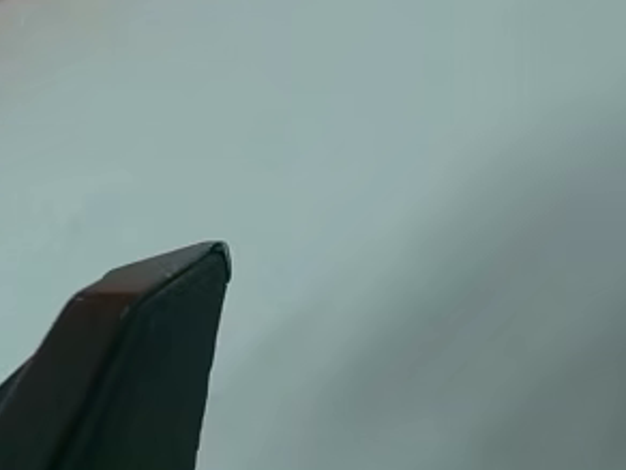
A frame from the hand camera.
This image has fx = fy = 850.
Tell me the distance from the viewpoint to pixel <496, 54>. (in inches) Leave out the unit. 6.6
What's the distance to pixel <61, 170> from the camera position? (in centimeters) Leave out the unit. 18.5
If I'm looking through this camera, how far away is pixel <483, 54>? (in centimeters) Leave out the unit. 16.9
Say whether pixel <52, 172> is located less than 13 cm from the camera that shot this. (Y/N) N
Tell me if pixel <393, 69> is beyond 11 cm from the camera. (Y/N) Y
